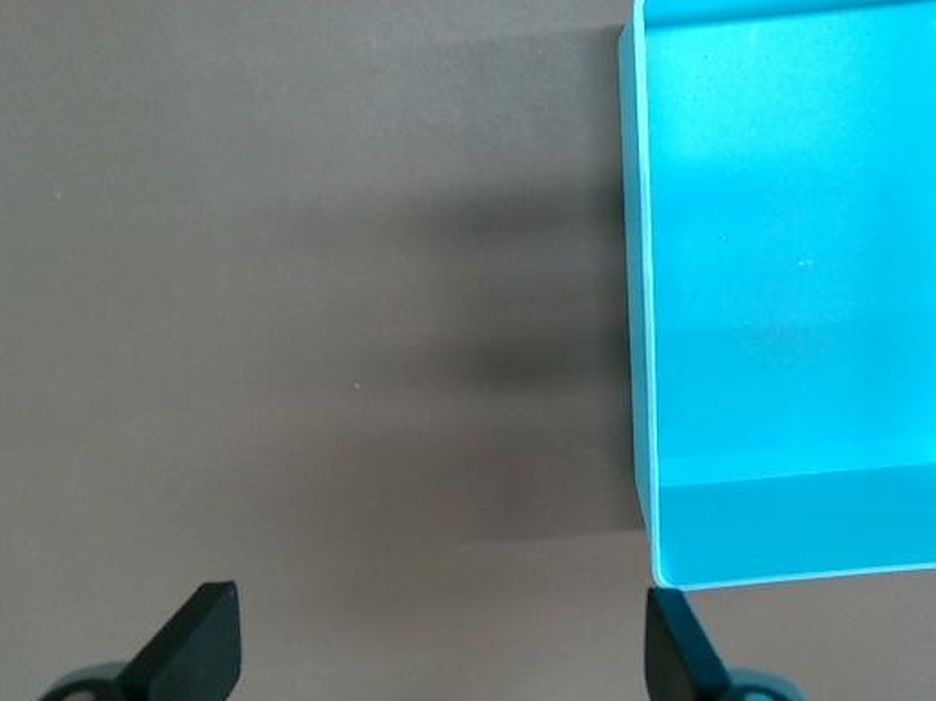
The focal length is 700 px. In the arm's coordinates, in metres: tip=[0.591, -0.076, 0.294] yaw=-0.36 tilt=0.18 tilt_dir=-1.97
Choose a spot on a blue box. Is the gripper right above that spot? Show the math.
Blue box: at (813, 279)
Going straight down, the gripper lands at: (476, 314)
Error right in the picture ≈ 0.215 m
Error up in the picture ≈ 0.021 m
Picture right, in the arm's axes = (cos(yaw), sin(yaw)) = (cos(-0.36), sin(-0.36)) = (0.936, -0.352)
Picture up, in the arm's axes = (-sin(yaw), cos(yaw)) = (0.352, 0.936)
Move = error right · picture right + error up · picture up = 0.215 · (0.936, -0.352) + 0.021 · (0.352, 0.936) = (0.209, -0.056) m
New position = tip + move = (0.591, -0.076) + (0.209, -0.056) = (0.800, -0.132) m
Length of the move = √(0.209² + (-0.056)²) = 0.216 m
Lined up (within 0.02 m)? 0.216 ≥ 0.02, so no
